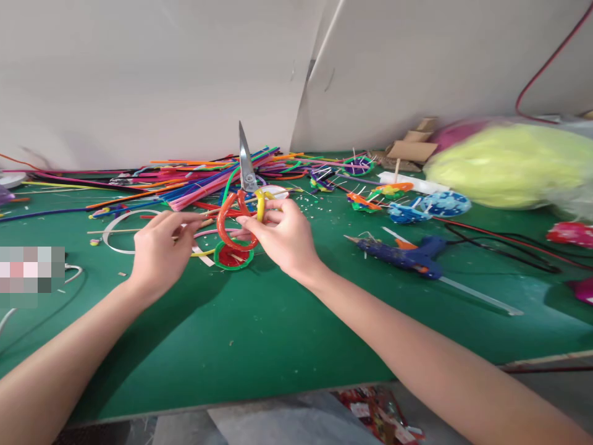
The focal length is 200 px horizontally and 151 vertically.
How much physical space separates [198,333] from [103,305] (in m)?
0.108

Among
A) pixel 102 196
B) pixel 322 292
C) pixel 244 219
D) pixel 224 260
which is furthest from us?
pixel 102 196

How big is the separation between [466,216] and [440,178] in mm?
134

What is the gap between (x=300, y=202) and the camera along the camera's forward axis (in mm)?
443

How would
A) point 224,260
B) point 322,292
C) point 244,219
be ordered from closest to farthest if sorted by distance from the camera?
point 322,292 < point 244,219 < point 224,260

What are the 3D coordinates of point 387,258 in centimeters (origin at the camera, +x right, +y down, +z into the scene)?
(12.6, 7.0, 33.9)

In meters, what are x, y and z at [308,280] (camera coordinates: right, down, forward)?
(0.011, 0.075, 0.207)

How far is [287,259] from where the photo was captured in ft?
0.684

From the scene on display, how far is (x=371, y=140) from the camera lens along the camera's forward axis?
2.123 ft

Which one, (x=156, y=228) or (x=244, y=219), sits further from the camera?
(x=244, y=219)

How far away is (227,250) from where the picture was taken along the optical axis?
0.284 meters

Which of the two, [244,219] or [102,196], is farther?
[102,196]

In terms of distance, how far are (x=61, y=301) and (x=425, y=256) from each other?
504 mm

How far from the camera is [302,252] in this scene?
212 mm

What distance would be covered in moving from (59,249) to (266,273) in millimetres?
334

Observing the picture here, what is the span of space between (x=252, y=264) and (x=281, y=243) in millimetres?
106

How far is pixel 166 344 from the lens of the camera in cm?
18.1

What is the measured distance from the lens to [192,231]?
223 millimetres

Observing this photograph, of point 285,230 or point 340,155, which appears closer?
point 285,230

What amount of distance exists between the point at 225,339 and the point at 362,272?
0.217 metres

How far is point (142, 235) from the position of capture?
175 mm

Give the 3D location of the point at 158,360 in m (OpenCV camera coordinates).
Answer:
(-0.136, 0.186, 0.169)

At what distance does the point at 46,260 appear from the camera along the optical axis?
222mm
